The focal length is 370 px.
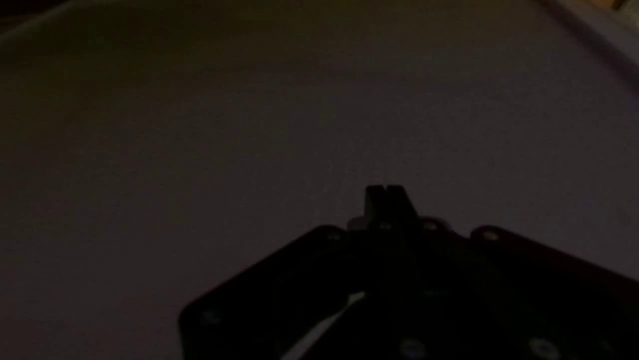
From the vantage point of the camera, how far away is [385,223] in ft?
0.429

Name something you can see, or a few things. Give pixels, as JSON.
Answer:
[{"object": "wall", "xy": [249, 150]}]
